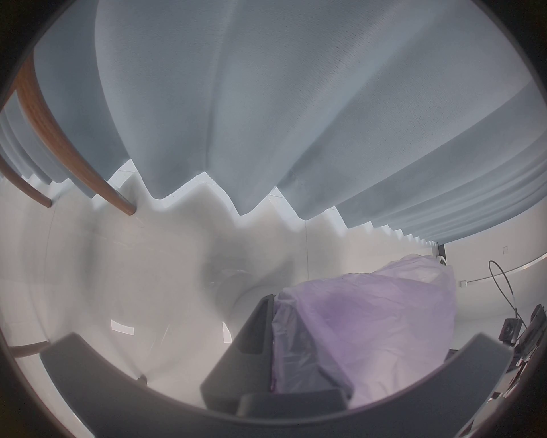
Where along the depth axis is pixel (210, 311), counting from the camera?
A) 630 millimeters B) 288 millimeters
B
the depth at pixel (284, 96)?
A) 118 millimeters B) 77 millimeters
A
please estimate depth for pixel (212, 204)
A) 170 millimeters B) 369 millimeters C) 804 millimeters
B
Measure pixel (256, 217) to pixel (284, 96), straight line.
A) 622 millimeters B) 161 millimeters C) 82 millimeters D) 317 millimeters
D
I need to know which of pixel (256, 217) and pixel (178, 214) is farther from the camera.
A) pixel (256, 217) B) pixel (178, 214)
A
